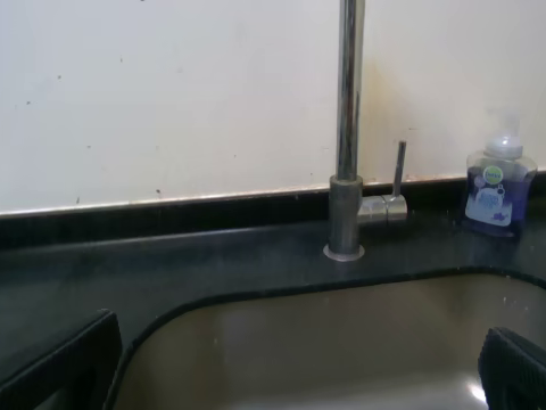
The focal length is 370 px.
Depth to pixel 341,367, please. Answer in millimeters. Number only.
363
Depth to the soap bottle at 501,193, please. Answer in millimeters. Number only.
439
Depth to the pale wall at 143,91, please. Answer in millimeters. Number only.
445
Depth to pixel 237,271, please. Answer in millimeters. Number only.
412
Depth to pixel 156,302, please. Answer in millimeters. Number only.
375
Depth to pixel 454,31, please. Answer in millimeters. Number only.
448
